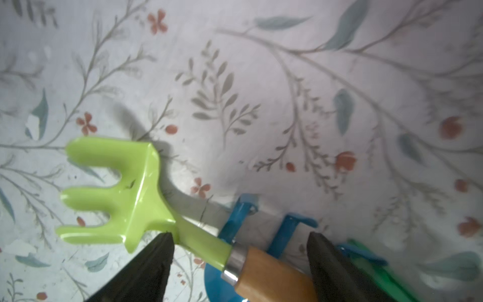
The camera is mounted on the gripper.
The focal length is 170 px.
From this vantage point, how far off is the lime-green rake? 10.7cm
What would it take, sideways and vertically, for the arm to point at the lime-green rake? 6.5cm to the left / 0.8cm up
